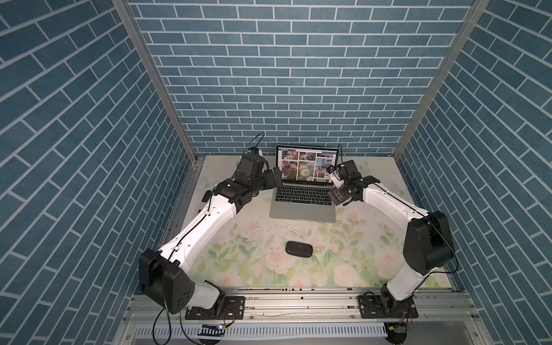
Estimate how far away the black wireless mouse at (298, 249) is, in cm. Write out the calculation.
Edge pixels: (285, 247), (312, 251)
Real size ≈ 11.2 cm
Apparent size = sqrt((312 - 285)^2 + (251 - 247)^2) = 27 px
Focal length ≈ 210 px
Depth = focal length * real size / apparent size = 210 * 11.2 / 27 = 87.1 cm
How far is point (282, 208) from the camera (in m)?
1.017
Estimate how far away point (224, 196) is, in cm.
52.9
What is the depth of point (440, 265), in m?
0.508
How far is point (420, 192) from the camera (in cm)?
104.2
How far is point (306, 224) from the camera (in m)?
0.959
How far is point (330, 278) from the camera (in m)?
0.814
